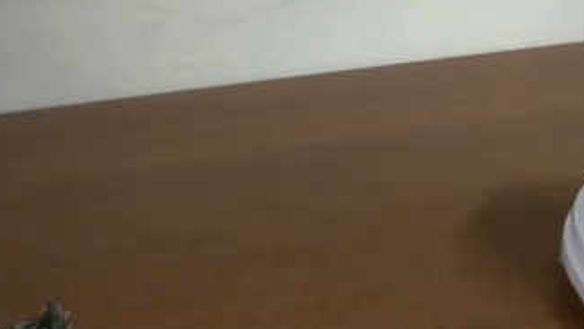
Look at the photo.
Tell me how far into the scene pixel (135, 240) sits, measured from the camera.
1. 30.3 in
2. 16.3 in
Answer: 2
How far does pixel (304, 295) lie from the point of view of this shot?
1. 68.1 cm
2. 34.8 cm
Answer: 2
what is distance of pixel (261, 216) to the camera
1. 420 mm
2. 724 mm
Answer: 1
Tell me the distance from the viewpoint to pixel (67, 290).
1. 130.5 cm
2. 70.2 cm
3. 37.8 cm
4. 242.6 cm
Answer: 3
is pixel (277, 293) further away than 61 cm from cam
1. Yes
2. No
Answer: 2
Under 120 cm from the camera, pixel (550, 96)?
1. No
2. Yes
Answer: 2
